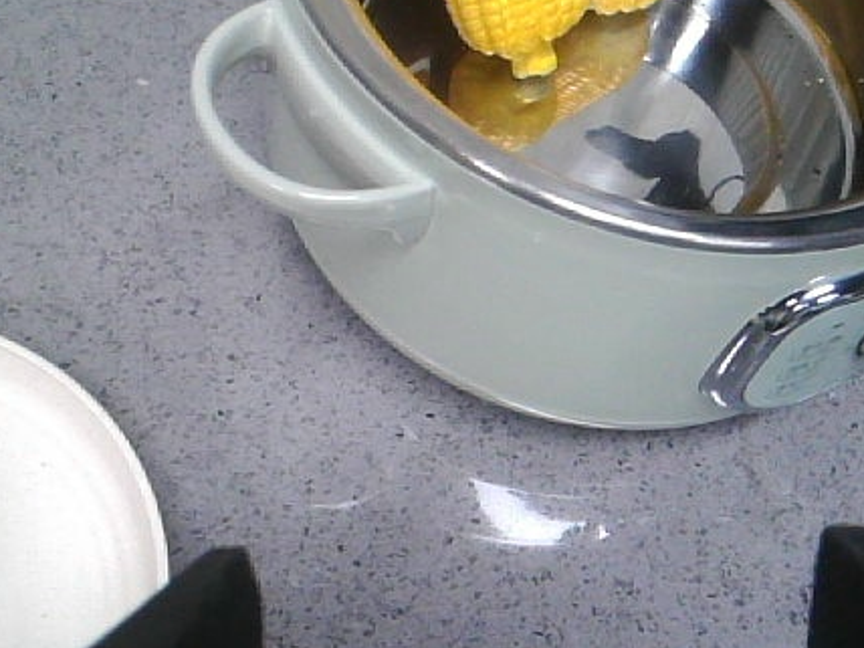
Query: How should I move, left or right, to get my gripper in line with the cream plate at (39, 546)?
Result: left
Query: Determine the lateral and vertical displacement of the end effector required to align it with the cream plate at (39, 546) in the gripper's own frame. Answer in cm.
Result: left: 14.8 and down: 9.5
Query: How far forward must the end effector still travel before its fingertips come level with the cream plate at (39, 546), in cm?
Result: 16.1
